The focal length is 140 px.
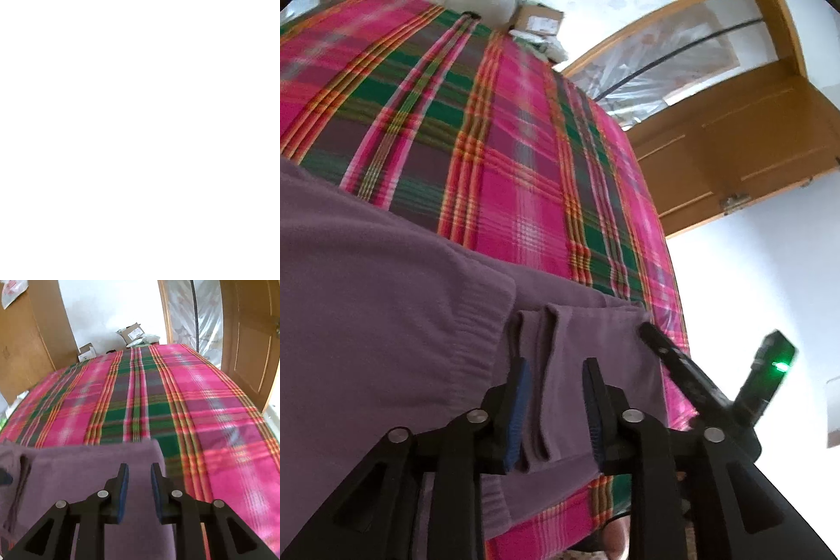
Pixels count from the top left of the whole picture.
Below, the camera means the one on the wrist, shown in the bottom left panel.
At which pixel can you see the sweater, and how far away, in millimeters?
(87,464), 150 millimeters

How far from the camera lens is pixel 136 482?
13.0 cm

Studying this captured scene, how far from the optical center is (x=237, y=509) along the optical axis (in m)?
0.100

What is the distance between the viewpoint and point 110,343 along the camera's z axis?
130.6 cm

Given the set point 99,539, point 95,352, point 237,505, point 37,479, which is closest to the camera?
point 99,539

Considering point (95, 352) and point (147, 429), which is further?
point (95, 352)

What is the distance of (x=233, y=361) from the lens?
52.58 inches

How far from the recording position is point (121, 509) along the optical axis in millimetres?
65

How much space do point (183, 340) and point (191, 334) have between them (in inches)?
5.40

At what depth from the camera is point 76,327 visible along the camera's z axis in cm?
113.1

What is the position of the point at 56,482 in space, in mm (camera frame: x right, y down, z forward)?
(-105, 76, 138)

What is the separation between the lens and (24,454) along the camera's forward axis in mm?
168

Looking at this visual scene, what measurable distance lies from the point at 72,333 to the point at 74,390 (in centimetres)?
128.0

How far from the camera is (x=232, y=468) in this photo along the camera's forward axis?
138mm

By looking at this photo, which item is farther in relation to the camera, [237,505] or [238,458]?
[238,458]

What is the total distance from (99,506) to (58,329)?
1.399 meters

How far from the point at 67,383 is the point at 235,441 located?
0.487 m

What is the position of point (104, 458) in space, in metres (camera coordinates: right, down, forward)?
(-0.041, 0.044, 0.152)

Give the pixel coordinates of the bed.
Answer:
(220, 412)
